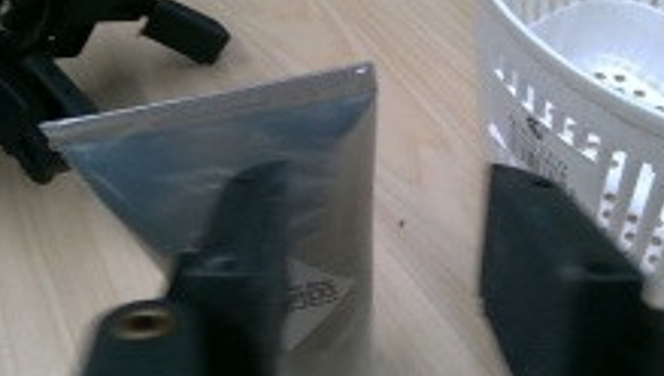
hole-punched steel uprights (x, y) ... No hole-punched steel uprights in this image.
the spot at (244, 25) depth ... 14.3 in.
